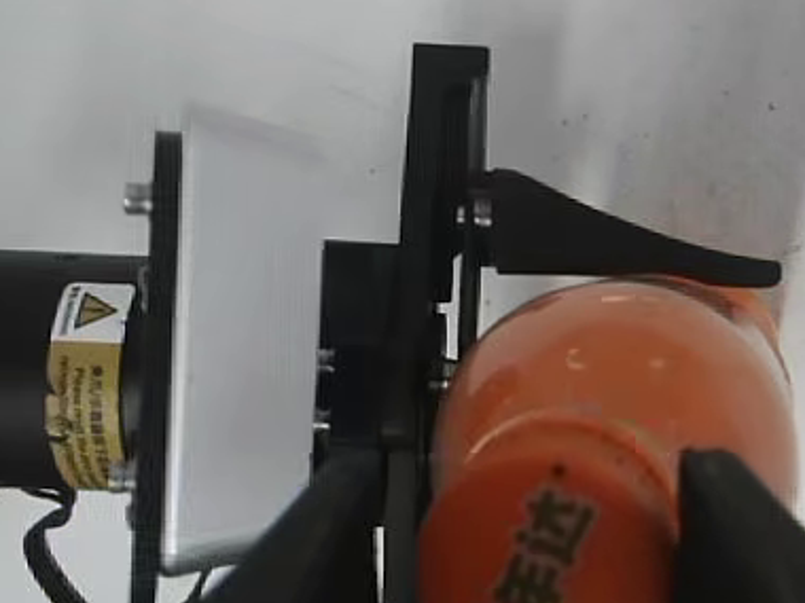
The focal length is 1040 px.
Does the label lie farther from the camera than the orange cap at (549, 532), or closer to it?
=> Farther.
With the label as the goal, is the required motion of the bottle to the left or to the right in the image?
=> Left.
To reach the orange cap at (549, 532), does the label need to go left or right, judging by the image?
=> Right.
When the label is moved over to the bottle, does it end up farther from the camera or closer to it?
=> Closer.
